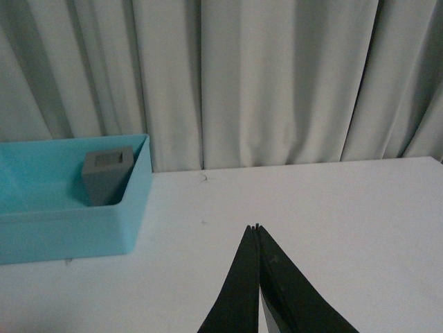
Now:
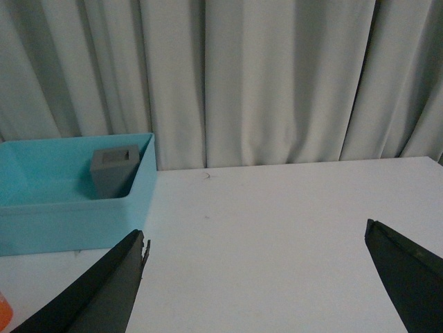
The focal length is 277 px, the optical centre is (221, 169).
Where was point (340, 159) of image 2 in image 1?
[341, 160]
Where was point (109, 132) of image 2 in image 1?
[101, 133]
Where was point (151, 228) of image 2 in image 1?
[145, 234]
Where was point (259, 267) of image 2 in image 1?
hidden
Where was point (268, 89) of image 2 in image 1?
[267, 88]
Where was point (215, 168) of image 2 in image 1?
[213, 169]
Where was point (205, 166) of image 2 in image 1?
[203, 167]
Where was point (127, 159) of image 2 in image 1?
[120, 162]
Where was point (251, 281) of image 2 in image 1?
hidden
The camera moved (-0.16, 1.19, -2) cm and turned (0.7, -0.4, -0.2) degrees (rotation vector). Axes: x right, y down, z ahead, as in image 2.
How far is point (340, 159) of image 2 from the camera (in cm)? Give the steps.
Same point in image 1: (341, 160)
Lens distortion: small
Without the rotation = (341, 160) rotated by (-0.7, 0.4, 0.2) degrees = (343, 164)
Shift in y = 164 − 159 = 5 px, too small to triangulate
Depth ≈ 68.1 cm
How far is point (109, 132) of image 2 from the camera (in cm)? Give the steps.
Same point in image 1: (101, 133)
Lens distortion: small
Without the rotation = (101, 133) rotated by (-0.7, 0.4, 0.2) degrees = (104, 136)
Shift in x = 104 − 109 = -5 px, too small to triangulate
Depth ≈ 60.1 cm
